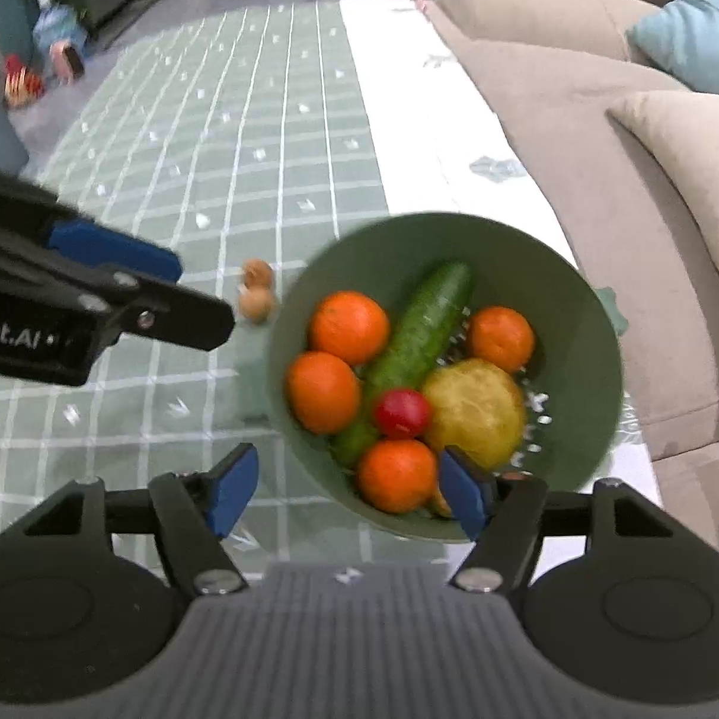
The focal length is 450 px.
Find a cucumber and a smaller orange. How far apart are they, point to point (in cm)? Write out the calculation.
Cucumber: pixel (423, 332), depth: about 26.0 cm
Smaller orange: pixel (499, 332), depth: about 27.1 cm
Offset across the image: about 5.1 cm
Depth offset = 27.1 - 26.0 = 1.1 cm
Straight-line distance = sqrt(offset across the image^2 + depth offset^2) = sqrt(5.1^2 + 1.1^2) = 5.2 cm
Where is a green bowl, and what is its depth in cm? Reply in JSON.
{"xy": [384, 259], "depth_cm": 28.4}
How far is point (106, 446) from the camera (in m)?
0.29
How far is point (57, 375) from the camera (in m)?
0.08
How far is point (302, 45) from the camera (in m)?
0.60
